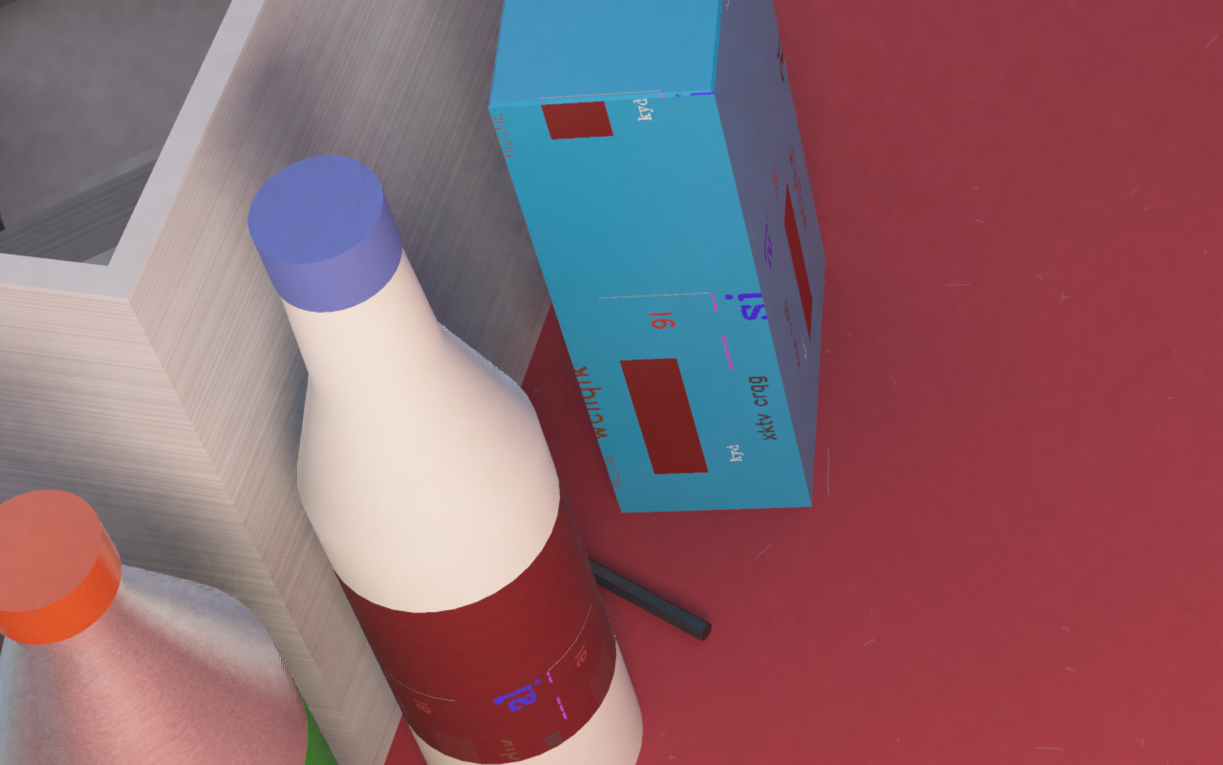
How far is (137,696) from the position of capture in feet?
2.055

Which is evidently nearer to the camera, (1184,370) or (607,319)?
(607,319)

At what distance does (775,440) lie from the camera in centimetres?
81.7

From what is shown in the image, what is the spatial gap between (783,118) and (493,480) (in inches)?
7.09

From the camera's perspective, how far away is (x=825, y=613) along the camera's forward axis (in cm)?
82.1

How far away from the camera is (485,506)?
68.6 cm

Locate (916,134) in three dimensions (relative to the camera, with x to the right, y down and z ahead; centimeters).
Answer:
(9.5, -7.7, 91.8)

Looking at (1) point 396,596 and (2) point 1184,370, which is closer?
(1) point 396,596

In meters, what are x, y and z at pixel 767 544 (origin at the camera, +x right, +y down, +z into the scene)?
(0.044, 0.046, 0.838)

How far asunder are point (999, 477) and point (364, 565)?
22.1 cm

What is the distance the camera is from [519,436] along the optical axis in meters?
0.693

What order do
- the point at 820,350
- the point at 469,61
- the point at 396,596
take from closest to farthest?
1. the point at 396,596
2. the point at 469,61
3. the point at 820,350

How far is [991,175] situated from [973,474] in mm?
111

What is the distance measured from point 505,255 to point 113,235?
0.116 meters

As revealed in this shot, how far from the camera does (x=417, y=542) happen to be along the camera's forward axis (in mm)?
685

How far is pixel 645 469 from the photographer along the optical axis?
833 mm

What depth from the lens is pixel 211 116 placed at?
0.670 metres

